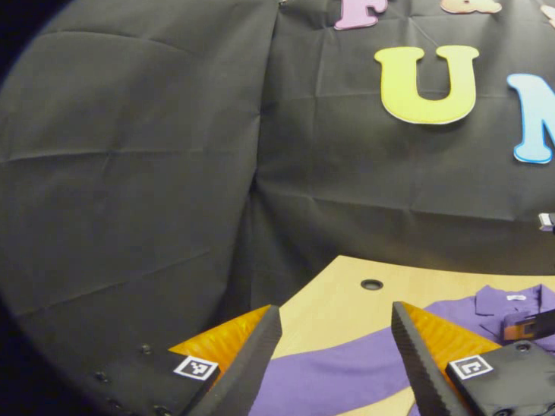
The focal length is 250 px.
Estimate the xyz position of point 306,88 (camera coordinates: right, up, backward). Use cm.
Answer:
(8.8, 51.7, -82.2)

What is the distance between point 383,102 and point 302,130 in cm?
31.8

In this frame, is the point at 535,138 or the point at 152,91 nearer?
the point at 535,138

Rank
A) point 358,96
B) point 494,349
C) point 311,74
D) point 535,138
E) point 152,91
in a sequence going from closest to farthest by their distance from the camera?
1. point 494,349
2. point 535,138
3. point 152,91
4. point 358,96
5. point 311,74

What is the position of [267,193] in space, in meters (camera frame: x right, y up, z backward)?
(-0.041, 0.067, -0.979)

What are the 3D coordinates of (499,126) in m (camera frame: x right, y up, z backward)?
(0.599, 0.260, -0.425)

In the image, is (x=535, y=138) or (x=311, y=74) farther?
(x=311, y=74)

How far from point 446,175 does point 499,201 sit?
0.185m

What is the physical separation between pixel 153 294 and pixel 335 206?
2.330 ft

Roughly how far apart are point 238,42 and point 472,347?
1172 millimetres

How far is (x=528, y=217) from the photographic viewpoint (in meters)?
0.398

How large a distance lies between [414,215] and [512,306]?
41.9cm

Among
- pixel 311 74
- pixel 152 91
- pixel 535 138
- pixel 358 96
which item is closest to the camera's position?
pixel 535 138

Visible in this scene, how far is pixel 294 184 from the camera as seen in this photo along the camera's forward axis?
0.890 m

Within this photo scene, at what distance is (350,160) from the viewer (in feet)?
2.429

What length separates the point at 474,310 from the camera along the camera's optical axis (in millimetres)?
321

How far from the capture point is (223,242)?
3.107 feet

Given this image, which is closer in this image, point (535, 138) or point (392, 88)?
point (535, 138)

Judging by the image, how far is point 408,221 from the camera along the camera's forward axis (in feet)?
2.106

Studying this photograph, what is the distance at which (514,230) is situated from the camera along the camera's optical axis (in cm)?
43.3

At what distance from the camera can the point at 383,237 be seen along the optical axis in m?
0.699

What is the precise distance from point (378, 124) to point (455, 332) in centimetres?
72.9

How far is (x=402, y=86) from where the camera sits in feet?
1.971
